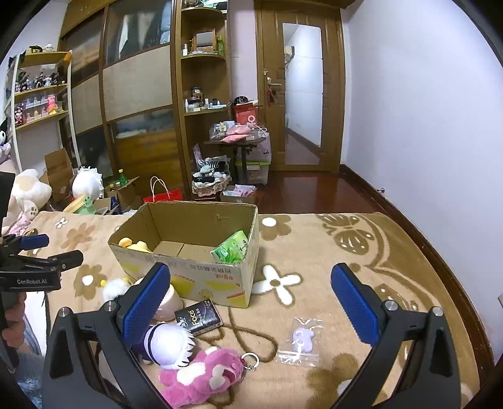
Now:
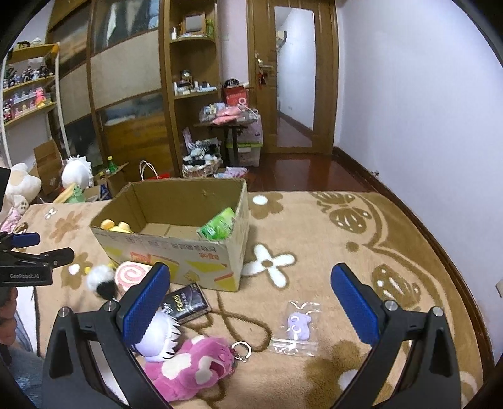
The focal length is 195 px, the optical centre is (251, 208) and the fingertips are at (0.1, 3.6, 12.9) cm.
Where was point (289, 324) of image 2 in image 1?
[294, 337]
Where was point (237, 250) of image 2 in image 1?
[249, 271]
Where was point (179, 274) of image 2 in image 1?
[195, 291]
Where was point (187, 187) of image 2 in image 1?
[201, 210]
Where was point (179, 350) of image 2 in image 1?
[193, 359]
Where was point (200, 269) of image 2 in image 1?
[214, 287]
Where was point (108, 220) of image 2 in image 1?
[126, 238]
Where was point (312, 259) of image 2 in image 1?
[317, 279]
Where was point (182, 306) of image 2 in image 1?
[196, 320]
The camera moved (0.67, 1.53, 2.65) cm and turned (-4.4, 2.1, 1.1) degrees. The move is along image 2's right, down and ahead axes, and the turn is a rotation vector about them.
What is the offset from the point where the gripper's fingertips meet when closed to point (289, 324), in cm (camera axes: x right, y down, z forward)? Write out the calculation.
Match in image 1: (294, 337)
Lens distortion: too large to triangulate
Depth ≈ 20.8 cm
Right of the camera ≈ 4.8 cm
Down from the camera ≈ 14.3 cm
Offset = (right, down, depth) - fingertips = (4.8, 14.3, 20.8) - (0.1, 3.6, 12.9) = (4.7, 10.7, 7.9) cm
Between the fingers? no
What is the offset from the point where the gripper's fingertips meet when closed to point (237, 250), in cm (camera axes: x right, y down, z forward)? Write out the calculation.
Match in image 1: (249, 271)
Lens distortion: small
Corrected for the turn = (249, 271) rotated by (4.4, -2.1, -1.1) degrees = (243, 255)
Disparity in x = 243 - 237 = 6 px, too small to triangulate
Depth ≈ 25.3 cm
Right of the camera ≈ -1.8 cm
Down from the camera ≈ 5.6 cm
Offset = (right, down, depth) - fingertips = (-1.8, 5.6, 25.3) - (0.1, 3.6, 12.9) = (-1.9, 2.0, 12.4) cm
Between the fingers? no
